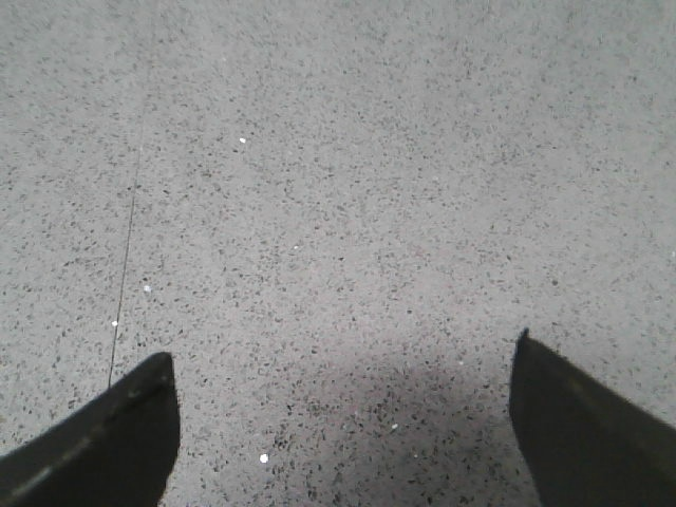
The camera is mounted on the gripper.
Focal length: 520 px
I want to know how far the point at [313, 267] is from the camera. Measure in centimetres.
29.2
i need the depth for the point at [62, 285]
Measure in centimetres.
28.5
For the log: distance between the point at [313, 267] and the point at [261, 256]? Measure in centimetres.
3.0
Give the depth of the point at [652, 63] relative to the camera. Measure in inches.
14.7
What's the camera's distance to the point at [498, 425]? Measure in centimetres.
25.3
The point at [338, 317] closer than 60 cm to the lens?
Yes
